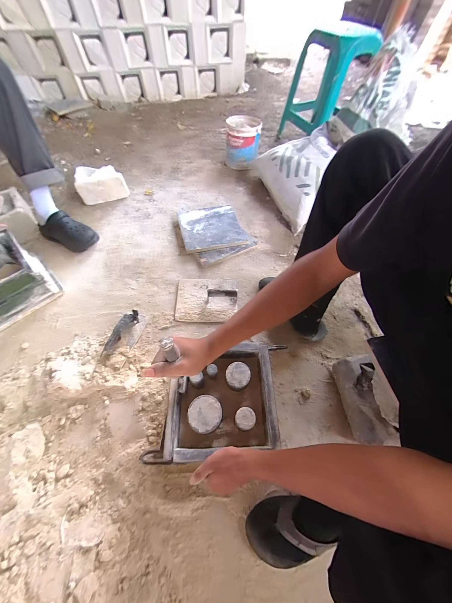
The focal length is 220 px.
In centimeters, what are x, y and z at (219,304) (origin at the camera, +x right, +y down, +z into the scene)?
(-2.1, 1.1, 74.3)

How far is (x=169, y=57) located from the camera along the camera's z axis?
1.402 meters

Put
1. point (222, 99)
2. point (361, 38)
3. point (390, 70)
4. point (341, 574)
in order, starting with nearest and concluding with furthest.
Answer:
point (341, 574), point (390, 70), point (361, 38), point (222, 99)

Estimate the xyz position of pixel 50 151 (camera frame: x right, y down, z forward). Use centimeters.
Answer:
(-97.9, -83.5, 121.0)

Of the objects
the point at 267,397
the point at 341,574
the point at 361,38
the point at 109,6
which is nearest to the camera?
the point at 341,574

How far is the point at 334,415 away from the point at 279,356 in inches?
8.11

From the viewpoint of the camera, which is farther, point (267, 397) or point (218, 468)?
point (267, 397)

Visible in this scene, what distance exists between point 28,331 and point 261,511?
31.19 inches

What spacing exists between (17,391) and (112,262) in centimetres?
46.1

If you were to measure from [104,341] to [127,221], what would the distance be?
0.538m

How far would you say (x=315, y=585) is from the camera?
1.396ft

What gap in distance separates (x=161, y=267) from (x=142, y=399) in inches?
17.96

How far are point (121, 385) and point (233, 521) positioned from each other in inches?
15.98

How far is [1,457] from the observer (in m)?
0.474

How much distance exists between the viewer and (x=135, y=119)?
1.405 meters

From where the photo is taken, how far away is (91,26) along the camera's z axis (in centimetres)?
121.1

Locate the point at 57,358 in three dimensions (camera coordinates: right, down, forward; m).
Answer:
(-0.478, 0.162, 0.617)

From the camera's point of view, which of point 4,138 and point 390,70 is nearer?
point 4,138

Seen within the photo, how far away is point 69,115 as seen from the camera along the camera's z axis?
136.2cm

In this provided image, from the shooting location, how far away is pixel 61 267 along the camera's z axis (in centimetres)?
78.6

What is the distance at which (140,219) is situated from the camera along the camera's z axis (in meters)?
0.937

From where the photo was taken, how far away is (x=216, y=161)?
1.224 m
